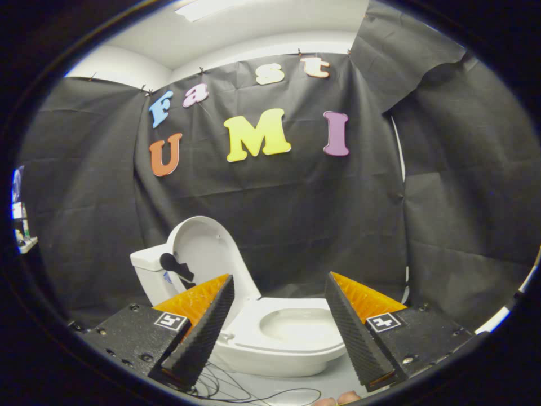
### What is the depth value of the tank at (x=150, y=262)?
34.4 centimetres

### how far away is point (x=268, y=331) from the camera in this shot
41.8 centimetres

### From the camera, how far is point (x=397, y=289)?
82.2 centimetres

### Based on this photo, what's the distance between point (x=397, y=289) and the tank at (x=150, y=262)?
130.0 centimetres

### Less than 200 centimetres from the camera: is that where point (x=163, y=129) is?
yes

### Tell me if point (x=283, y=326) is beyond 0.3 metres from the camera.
yes

